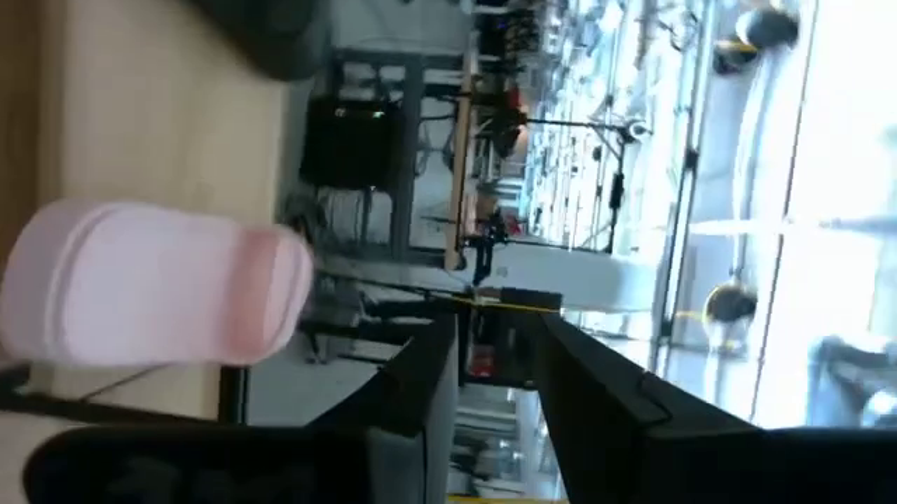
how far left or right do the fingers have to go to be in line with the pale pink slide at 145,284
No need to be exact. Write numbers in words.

Left: sixteen centimetres.

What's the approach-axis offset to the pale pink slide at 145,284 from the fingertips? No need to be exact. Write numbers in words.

Eleven centimetres.

